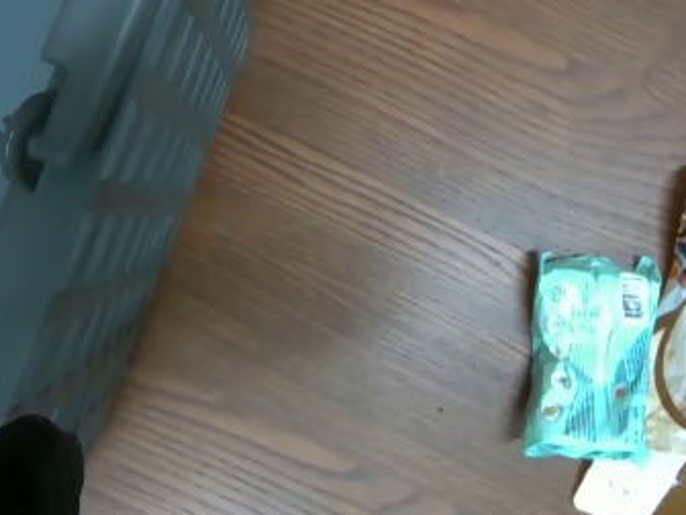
Work out how far the green packet is from the camera's viewpoint.
1. 39 cm 2. 11 cm 3. 21 cm 4. 6 cm
Answer: 1.
Width of the green packet please.
1. 26 cm 2. 7 cm 3. 14 cm 4. 4 cm
Answer: 2.
What length does the green packet have?
1. 23 cm 2. 98 cm 3. 11 cm 4. 48 cm
Answer: 3.
